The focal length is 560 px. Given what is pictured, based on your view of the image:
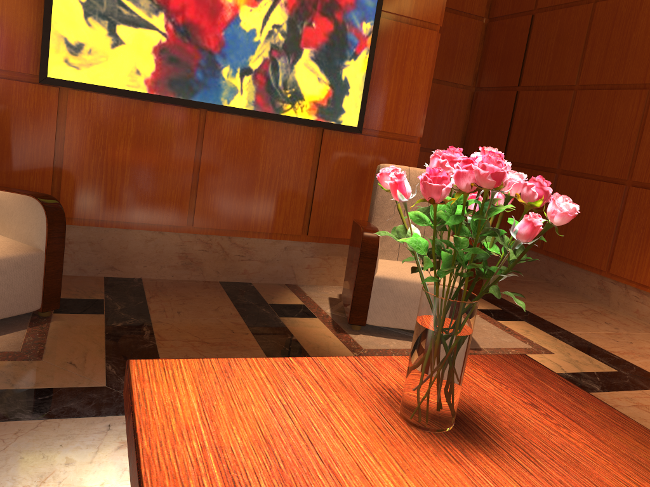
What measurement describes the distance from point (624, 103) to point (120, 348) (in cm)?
445

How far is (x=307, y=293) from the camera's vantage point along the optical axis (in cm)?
387

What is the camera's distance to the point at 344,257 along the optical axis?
13.6 ft

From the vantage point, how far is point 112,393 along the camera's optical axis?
2.16 metres

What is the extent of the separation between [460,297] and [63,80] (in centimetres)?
278

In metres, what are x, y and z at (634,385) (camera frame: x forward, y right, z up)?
(3.09, 1.70, -0.91)

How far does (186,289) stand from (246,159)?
0.92 metres

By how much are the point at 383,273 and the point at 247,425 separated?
220cm

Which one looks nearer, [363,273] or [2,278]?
[2,278]

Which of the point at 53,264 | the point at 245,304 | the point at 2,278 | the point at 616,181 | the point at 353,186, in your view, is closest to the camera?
the point at 2,278

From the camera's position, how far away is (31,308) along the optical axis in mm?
2672

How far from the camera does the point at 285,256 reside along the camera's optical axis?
156 inches

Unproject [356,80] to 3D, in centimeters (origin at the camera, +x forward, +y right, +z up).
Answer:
(379, 21, 95)

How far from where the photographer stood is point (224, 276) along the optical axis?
384 centimetres

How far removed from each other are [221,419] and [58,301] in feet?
6.70

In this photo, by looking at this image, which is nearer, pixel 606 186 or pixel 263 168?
pixel 263 168

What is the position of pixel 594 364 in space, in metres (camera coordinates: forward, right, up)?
(3.34, 1.60, -0.85)

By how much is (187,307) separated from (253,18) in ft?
5.89

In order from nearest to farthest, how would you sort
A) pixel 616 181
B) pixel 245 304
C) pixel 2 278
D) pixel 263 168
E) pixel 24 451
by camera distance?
pixel 24 451 → pixel 2 278 → pixel 245 304 → pixel 263 168 → pixel 616 181

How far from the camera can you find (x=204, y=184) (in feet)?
11.9

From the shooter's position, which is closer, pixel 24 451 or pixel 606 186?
pixel 24 451

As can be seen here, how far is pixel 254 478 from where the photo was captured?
0.93 meters

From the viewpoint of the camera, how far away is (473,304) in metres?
1.13
